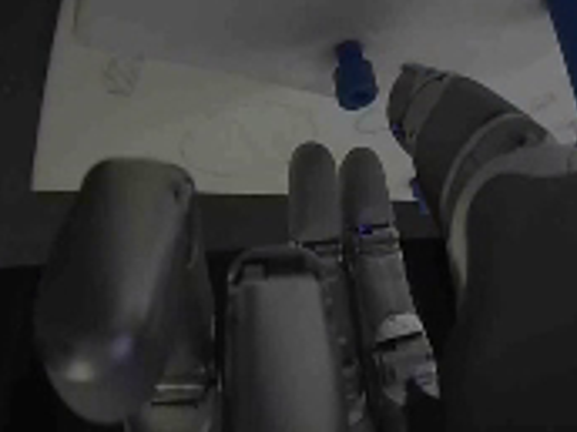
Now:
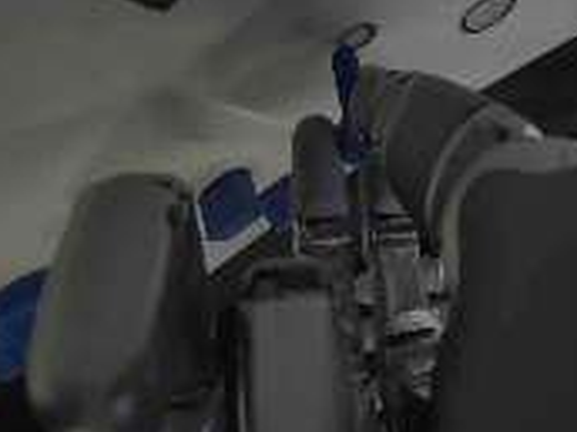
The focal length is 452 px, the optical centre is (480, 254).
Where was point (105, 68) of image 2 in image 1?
out of view
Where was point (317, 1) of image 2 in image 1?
out of view
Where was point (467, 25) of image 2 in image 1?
out of view
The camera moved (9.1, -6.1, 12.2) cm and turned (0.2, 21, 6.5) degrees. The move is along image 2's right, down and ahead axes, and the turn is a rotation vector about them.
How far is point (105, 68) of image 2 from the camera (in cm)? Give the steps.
In image 1: out of view, so can't triangulate
Depth by eye ≈ 8.4 cm
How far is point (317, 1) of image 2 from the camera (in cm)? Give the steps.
In image 1: out of view, so can't triangulate
Depth by eye ≈ 10.4 cm
